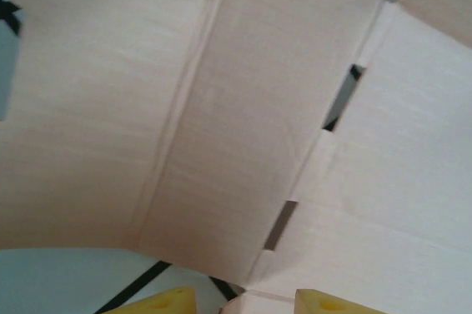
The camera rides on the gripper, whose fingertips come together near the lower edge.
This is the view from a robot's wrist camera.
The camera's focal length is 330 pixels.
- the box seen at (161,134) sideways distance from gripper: Left by 2.5 cm
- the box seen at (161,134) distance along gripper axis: 2.5 cm
